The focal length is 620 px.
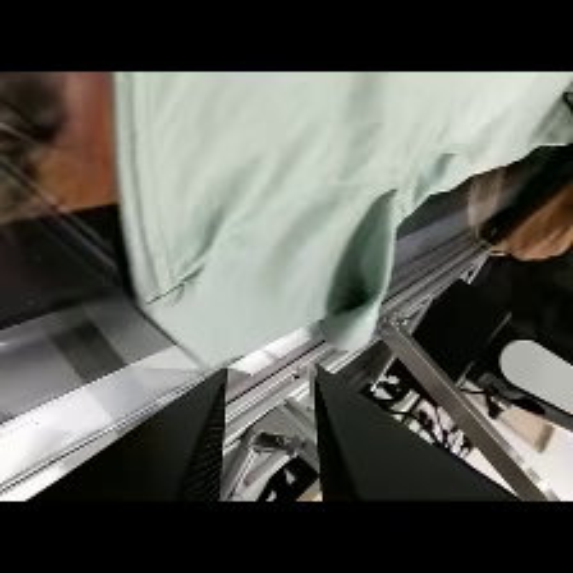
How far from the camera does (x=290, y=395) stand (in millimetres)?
434

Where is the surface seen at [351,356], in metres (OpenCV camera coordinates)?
(0.072, 0.052, 0.522)

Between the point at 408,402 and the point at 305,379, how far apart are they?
35.7cm

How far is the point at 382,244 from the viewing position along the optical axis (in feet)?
1.170

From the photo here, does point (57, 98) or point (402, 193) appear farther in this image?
point (402, 193)

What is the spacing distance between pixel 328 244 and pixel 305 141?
9.1cm

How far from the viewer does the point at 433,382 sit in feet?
1.686

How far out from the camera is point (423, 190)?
1.327ft

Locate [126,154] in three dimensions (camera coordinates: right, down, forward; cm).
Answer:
(-3.9, -4.0, 17.2)

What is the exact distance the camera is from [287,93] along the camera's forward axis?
21.8 cm

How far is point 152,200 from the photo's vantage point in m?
0.191

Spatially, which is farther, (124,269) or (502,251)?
(502,251)

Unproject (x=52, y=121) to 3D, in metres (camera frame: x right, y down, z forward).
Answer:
(-0.052, -0.043, 0.149)

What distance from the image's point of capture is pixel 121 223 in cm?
18.9

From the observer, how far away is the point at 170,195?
0.199m

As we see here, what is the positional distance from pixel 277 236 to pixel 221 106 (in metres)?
0.098

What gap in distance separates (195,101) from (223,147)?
1.10 inches

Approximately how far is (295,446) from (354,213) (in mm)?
162

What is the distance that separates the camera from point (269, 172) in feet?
0.794

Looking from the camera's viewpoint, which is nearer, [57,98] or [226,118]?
[57,98]

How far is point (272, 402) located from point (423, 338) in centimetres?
33.3

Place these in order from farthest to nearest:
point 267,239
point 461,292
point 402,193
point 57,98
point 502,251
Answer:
point 502,251 > point 461,292 > point 402,193 > point 267,239 > point 57,98

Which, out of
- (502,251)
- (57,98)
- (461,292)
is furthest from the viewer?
(502,251)
